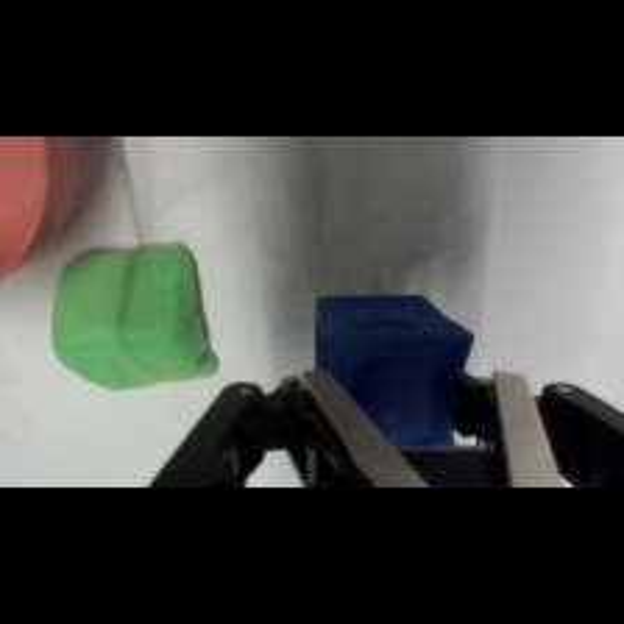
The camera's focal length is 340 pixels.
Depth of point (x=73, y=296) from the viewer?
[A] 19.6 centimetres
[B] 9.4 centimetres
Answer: [A]
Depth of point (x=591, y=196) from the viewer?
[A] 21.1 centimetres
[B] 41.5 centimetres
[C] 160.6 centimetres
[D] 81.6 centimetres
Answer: [A]
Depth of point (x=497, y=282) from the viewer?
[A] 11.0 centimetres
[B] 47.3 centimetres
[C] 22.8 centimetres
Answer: [C]
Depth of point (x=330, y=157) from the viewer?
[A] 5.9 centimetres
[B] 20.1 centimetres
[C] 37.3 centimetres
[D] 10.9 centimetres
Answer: [B]
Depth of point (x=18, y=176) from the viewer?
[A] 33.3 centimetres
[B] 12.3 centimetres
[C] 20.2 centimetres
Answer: [C]
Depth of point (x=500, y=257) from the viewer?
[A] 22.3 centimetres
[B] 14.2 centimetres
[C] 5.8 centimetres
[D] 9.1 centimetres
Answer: [A]
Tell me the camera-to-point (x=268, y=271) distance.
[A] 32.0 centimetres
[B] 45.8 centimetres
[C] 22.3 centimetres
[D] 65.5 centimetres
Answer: [C]
